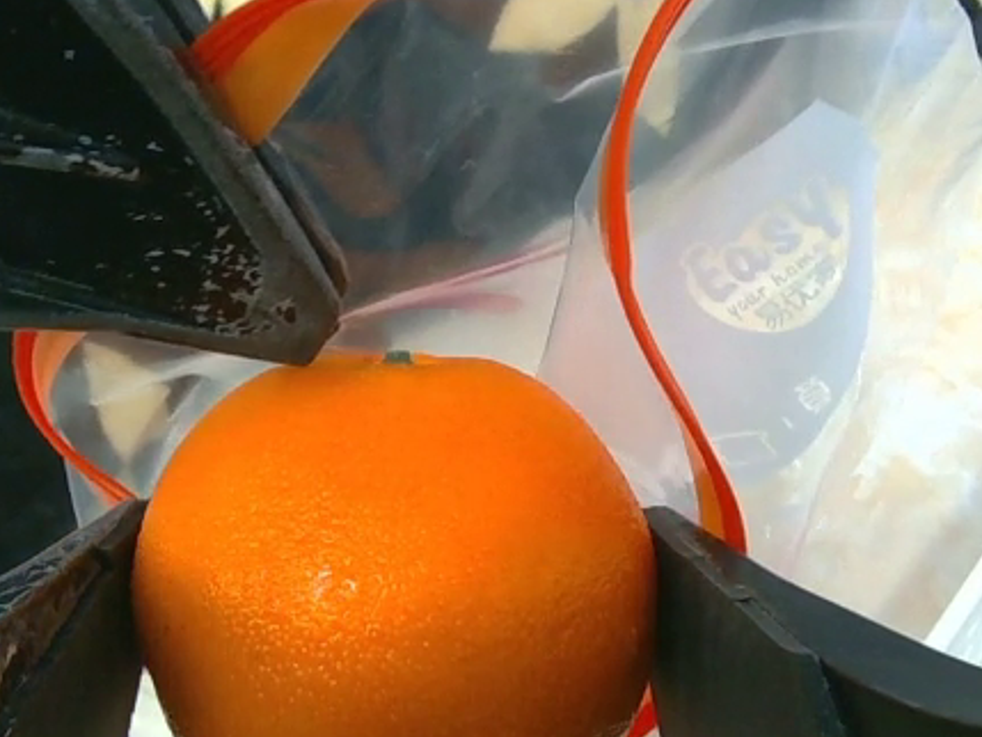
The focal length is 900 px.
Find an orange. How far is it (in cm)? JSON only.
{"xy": [392, 605], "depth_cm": 10.1}
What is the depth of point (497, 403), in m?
0.117
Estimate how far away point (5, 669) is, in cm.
9.1
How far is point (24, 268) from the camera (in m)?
0.106
